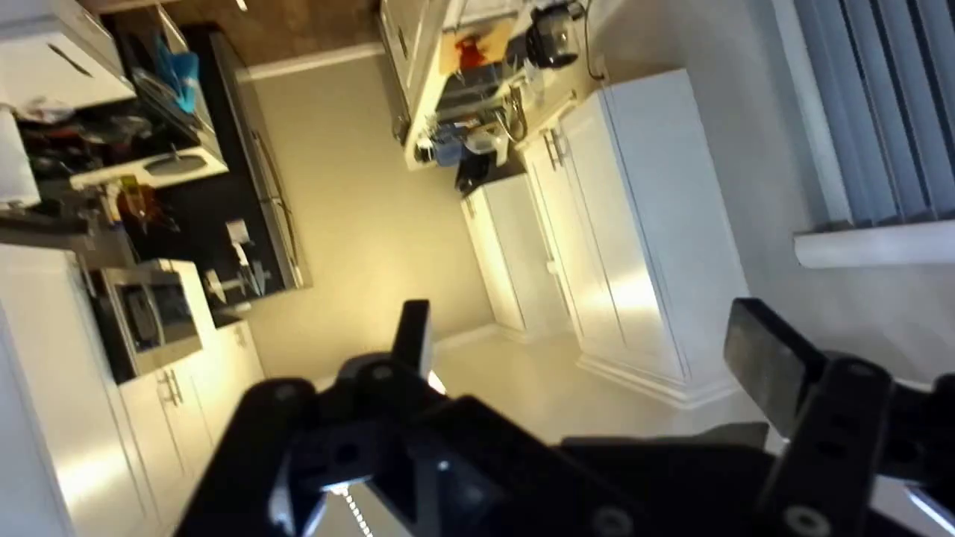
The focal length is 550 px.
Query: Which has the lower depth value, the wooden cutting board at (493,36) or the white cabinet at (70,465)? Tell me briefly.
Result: The white cabinet is the nearer one.
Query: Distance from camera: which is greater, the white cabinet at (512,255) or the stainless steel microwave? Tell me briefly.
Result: Looks like the white cabinet.
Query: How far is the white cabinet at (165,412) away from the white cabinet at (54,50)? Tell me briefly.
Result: Roughly 55.2 in.
